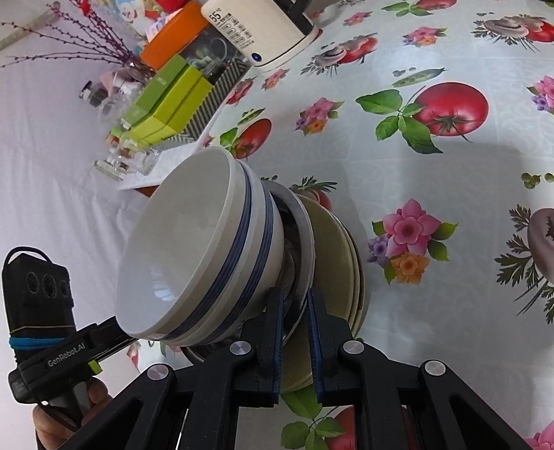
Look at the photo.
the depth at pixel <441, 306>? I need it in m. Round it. 0.13 m
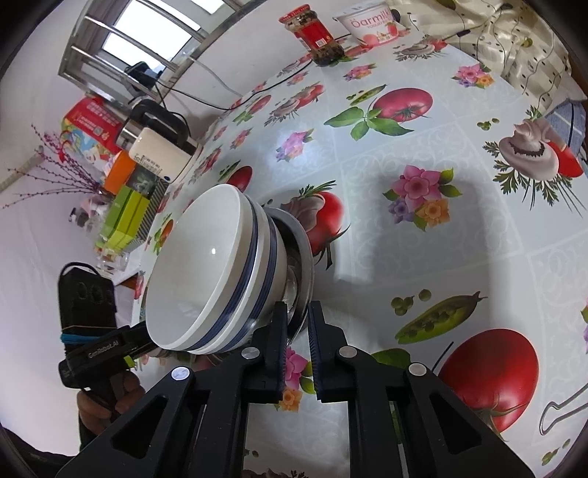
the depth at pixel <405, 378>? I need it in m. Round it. 0.06 m
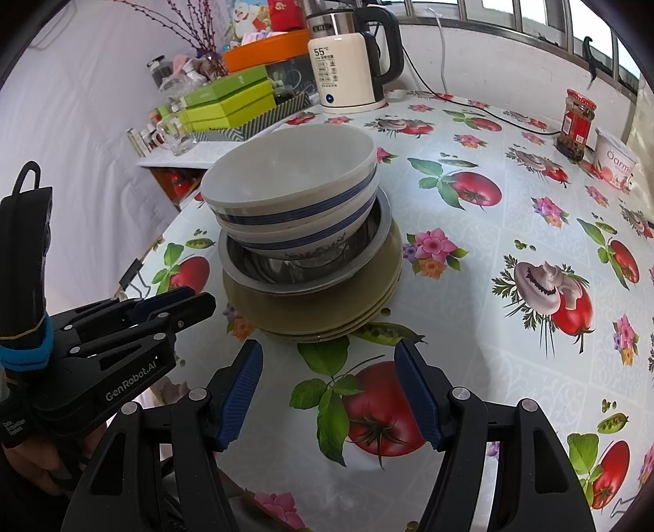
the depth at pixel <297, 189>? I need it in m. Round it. 0.17 m
